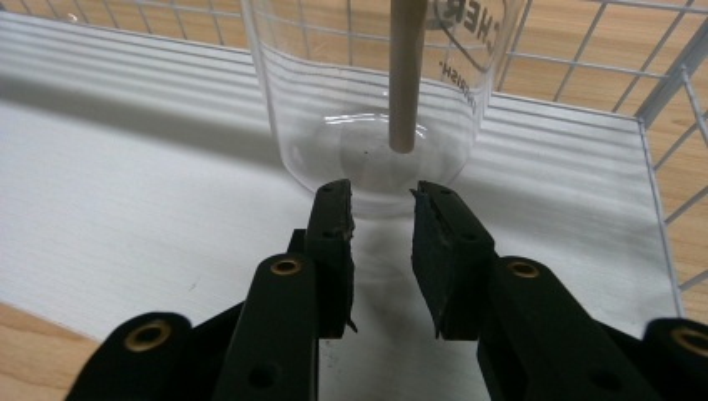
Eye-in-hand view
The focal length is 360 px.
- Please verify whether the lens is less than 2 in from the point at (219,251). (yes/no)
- No.
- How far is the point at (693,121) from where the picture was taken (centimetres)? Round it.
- 18 cm.
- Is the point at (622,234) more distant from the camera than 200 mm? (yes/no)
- No.
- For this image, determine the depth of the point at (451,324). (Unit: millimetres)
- 76 mm.
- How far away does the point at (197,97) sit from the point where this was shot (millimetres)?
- 171 mm.
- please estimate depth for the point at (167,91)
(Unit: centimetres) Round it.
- 18 cm.
